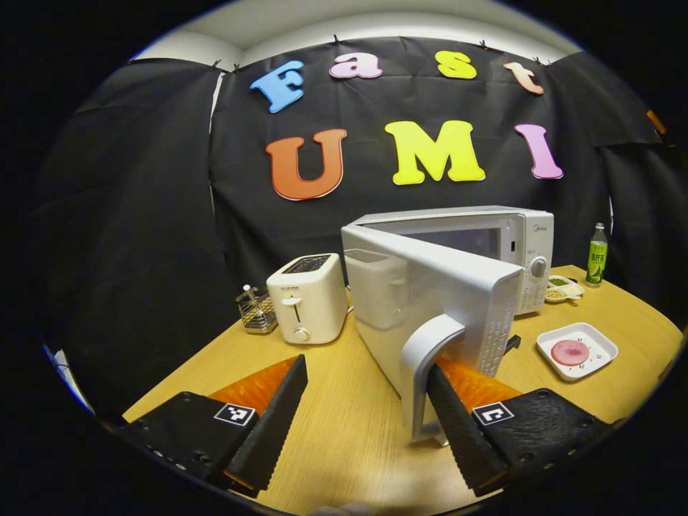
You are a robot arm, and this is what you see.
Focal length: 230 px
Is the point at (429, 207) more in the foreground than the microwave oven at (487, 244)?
No

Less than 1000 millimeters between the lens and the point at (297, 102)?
Yes

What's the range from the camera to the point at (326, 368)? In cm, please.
That's 33.2 centimeters.

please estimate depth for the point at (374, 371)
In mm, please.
305 millimeters, roughly.

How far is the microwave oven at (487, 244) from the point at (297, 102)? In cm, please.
Roughly 86.0 centimeters in a straight line.

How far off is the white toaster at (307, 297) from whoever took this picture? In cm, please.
37.5 centimeters.

